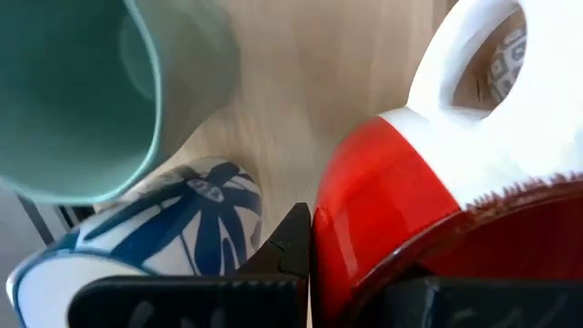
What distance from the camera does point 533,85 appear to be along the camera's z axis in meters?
0.06

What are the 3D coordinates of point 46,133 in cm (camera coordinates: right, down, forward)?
(-9.1, -1.2, 10.8)

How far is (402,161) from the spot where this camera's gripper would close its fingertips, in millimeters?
47

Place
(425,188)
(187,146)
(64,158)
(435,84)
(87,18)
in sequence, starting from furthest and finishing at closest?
(187,146) > (87,18) > (64,158) > (435,84) > (425,188)

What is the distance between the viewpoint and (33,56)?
12.1 centimetres

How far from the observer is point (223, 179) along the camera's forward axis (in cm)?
16.8

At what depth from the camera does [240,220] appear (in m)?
0.16

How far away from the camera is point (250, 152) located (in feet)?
0.59

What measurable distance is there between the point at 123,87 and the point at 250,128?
0.07 metres

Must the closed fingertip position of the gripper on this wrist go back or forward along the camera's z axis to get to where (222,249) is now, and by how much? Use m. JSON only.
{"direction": "forward", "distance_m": 0.026}

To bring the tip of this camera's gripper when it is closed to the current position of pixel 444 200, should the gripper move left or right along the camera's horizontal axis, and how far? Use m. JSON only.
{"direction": "right", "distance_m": 0.019}

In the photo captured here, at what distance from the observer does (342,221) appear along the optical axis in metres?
0.07

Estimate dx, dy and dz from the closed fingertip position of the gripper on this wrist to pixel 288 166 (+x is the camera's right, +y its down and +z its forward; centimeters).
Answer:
(-1.3, -1.9, 7.1)

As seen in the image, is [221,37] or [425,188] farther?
[221,37]

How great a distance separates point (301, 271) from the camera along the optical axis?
0.06m

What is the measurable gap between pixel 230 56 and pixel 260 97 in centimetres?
2.7

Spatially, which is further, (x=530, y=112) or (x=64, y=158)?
(x=64, y=158)

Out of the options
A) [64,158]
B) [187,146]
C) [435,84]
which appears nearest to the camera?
[435,84]

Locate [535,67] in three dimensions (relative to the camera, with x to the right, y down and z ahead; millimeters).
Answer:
(52, -21, 63)

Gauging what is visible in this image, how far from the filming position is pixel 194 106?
4.72 inches

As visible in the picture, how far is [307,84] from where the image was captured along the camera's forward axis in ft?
0.53

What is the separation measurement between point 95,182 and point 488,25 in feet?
0.42

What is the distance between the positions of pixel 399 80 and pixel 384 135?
0.285 ft

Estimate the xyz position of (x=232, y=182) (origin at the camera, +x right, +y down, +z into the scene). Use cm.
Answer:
(-3.5, 0.9, 17.2)

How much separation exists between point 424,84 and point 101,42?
0.540 ft

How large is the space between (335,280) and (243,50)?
134 mm

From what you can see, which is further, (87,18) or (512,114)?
(87,18)
